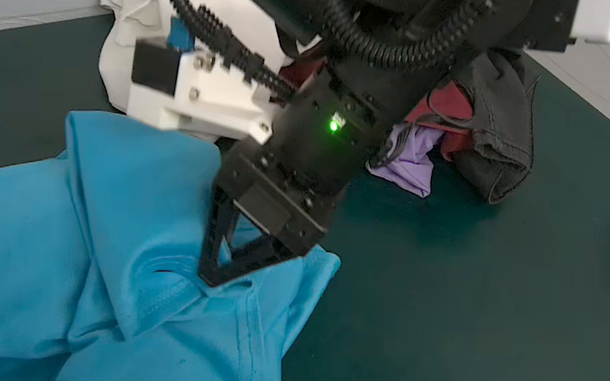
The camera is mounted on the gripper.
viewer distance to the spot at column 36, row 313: 27.3 centimeters
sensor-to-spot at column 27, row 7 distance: 50.3 centimeters
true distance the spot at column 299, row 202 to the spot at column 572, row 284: 34.9 centimeters
